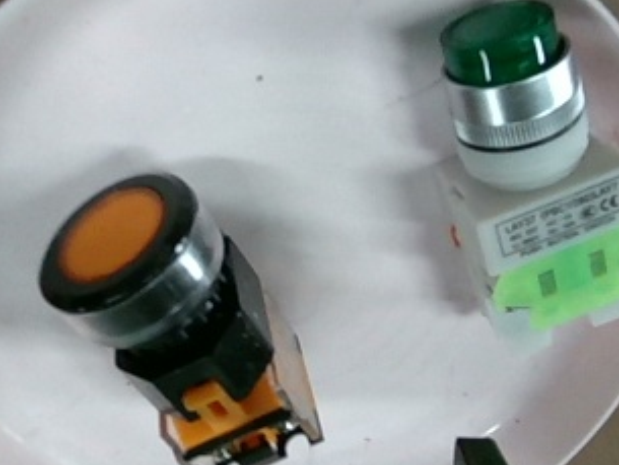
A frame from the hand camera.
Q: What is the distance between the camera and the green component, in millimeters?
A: 163mm
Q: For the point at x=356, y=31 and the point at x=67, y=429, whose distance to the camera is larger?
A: The point at x=67, y=429
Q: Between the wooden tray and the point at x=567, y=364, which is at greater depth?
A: No wooden tray in view
